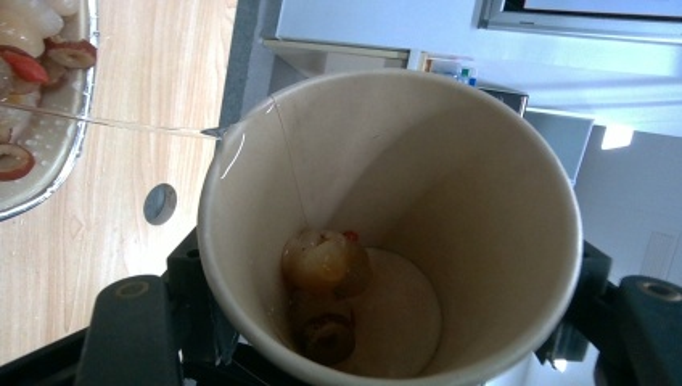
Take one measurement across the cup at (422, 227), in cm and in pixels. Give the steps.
True size ≈ 7.4 cm
Opposite edges: (198, 227), (579, 227)
Apparent size = 579 - 198 = 381 px
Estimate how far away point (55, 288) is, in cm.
30.6
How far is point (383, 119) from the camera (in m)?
0.101
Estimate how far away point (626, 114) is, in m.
1.599
